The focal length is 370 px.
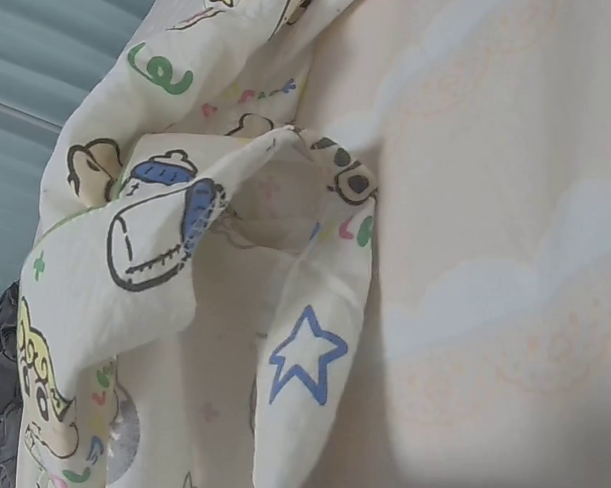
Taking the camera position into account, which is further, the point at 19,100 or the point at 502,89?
the point at 19,100

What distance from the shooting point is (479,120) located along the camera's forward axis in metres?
0.088

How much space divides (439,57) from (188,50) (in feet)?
0.256

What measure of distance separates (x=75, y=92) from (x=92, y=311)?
166.3 centimetres

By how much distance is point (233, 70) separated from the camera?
130 millimetres

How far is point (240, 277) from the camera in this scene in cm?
10.7

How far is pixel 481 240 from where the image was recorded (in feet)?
0.268

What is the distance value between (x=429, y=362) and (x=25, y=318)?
0.356 feet

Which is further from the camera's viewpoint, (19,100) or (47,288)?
(19,100)

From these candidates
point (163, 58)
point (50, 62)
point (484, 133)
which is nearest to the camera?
point (484, 133)

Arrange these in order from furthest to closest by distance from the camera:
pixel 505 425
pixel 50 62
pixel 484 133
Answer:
pixel 50 62, pixel 484 133, pixel 505 425

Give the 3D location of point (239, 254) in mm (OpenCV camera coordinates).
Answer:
(-19, 3, 108)

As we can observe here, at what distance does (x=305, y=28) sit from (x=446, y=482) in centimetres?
16.5

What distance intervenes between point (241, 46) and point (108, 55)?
1511 mm

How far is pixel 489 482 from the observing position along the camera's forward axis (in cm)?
6.3

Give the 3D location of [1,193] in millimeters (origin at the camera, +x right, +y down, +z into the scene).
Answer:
(-1551, -335, 1566)

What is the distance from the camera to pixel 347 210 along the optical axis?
107 mm

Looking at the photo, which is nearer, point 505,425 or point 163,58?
point 505,425

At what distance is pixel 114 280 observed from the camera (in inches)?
3.02

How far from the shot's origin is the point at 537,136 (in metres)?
0.077

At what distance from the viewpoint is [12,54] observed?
1113mm

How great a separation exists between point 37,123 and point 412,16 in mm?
1752

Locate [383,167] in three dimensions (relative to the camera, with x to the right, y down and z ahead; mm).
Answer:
(23, -22, 109)
